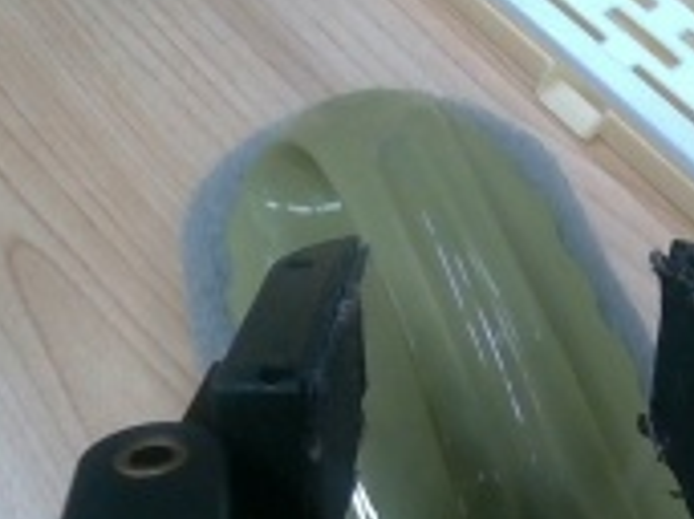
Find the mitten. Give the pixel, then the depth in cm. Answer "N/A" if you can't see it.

N/A

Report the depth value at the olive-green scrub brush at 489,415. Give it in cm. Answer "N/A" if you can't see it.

15.2cm

